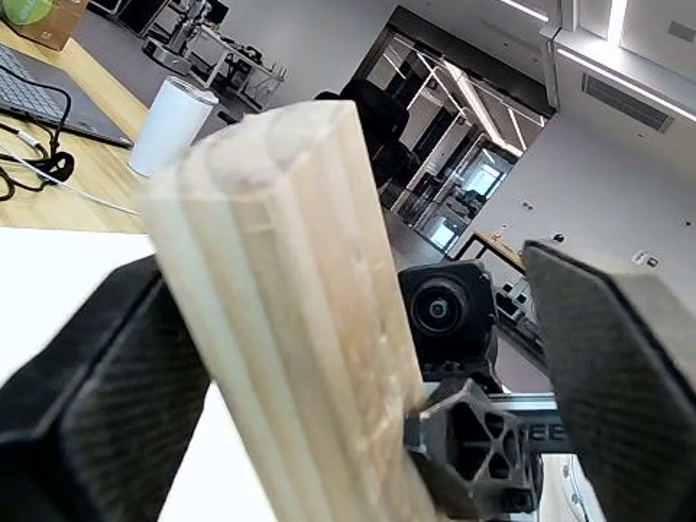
[request] I'd like the distance from the camera to the point at (316, 210). (in mm) Leave out the unit.
[reply] 68
[request] Tell me the distance from the viewpoint to the point at (232, 268). (in mm) Leave out the unit.
[reply] 64
[request] distance from camera to the point at (9, 261), in mm? Leave out the unit.
[reply] 438
[request] What is the distance between the camera and the point at (358, 346), in mm? Leave out the unit.
[reply] 77
[request] Which one is less deep in the scene, the point at (232, 284) or the point at (358, 148)?
[reply] point at (232, 284)
